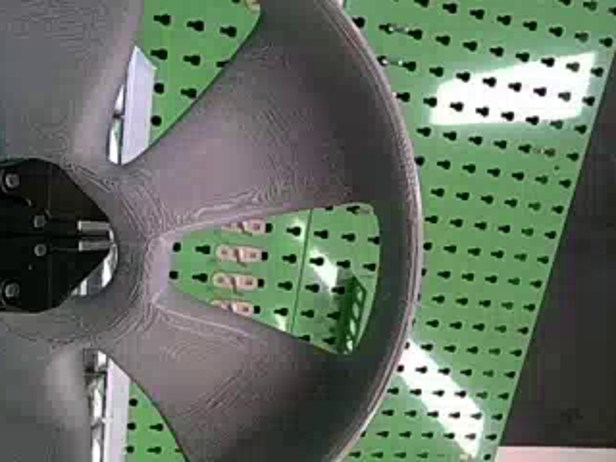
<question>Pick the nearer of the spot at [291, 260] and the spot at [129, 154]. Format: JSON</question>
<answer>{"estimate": "spot at [129, 154]"}</answer>
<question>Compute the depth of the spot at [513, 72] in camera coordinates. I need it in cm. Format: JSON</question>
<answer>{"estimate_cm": 74.5}</answer>
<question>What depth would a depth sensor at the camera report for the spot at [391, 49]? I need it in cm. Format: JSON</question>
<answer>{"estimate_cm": 69.0}</answer>
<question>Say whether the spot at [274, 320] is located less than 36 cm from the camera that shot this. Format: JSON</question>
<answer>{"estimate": false}</answer>
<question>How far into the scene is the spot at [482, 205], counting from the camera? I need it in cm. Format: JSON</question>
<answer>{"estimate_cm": 78.8}</answer>
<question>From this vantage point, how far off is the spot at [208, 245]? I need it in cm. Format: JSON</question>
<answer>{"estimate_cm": 69.5}</answer>
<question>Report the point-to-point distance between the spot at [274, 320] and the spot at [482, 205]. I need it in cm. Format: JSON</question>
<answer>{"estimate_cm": 43.5}</answer>
